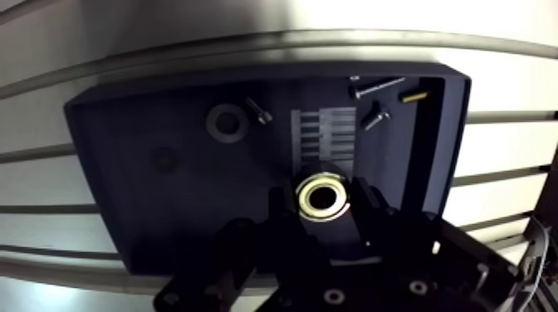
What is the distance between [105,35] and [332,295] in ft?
0.547

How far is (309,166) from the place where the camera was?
18.2 centimetres

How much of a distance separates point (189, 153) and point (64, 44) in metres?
0.103

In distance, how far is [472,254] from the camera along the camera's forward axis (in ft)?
0.332

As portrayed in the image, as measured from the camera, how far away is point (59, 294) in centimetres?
24.5

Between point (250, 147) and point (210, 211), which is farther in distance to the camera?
point (210, 211)

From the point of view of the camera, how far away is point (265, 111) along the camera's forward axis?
0.168 meters

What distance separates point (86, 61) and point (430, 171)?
8.14 inches

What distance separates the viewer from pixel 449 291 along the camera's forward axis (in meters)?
0.087

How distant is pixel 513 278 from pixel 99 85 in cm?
21.9

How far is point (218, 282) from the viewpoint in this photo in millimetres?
101

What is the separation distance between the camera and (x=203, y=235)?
0.210 m

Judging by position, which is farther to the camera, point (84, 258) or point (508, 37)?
point (84, 258)

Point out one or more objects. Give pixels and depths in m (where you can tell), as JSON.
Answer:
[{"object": "dark tray", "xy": [124, 191], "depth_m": 0.190}, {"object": "small metal ring bearing", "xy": [324, 197]}, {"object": "brass pin", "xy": [413, 95], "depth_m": 0.158}, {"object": "dark washer", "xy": [227, 121], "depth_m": 0.170}, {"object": "long screw", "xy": [379, 85], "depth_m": 0.158}]

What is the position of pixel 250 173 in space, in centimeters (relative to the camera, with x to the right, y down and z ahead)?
(-1.0, 0.8, 18.7)

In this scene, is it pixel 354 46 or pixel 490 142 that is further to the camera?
pixel 490 142

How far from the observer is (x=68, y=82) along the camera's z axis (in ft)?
0.536

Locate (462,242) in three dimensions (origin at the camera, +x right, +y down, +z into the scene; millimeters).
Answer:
(79, 34, 108)
